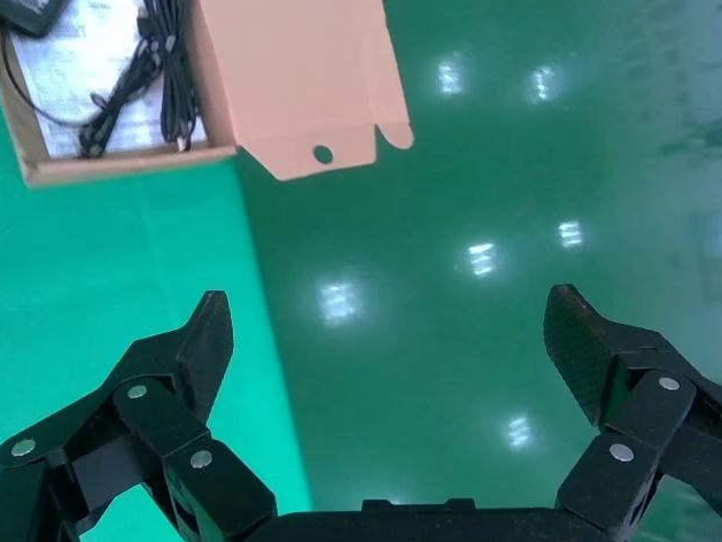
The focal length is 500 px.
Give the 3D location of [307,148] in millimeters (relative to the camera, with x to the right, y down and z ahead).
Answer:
(-61, -137, 563)

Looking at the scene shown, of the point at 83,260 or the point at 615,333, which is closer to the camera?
the point at 615,333

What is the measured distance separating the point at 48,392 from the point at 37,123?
226 millimetres

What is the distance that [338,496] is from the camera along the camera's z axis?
572 mm

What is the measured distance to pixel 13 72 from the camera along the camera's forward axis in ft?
1.348

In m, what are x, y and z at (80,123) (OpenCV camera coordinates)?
(-0.249, -0.131, 0.441)

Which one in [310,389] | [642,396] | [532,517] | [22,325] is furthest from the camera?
[310,389]

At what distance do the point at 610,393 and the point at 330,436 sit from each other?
1.611ft

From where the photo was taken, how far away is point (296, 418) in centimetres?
54.8

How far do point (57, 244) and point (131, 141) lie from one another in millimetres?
116

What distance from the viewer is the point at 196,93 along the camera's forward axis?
1.648ft

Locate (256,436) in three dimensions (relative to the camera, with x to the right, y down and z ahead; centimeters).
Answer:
(-10.9, 17.3, 51.8)

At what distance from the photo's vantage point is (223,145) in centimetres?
50.6

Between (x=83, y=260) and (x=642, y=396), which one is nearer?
(x=642, y=396)

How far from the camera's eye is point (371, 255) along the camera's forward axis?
607mm

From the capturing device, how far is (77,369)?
1.394 feet

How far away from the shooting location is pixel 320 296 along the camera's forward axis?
0.572 meters

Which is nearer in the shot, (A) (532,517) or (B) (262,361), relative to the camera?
(A) (532,517)

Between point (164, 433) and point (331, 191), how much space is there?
1.672 feet

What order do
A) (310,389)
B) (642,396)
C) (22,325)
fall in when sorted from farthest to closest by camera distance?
(310,389), (22,325), (642,396)

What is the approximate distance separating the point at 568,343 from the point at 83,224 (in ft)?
1.410

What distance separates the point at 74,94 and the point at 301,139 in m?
0.223

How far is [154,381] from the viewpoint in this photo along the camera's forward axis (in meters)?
0.102
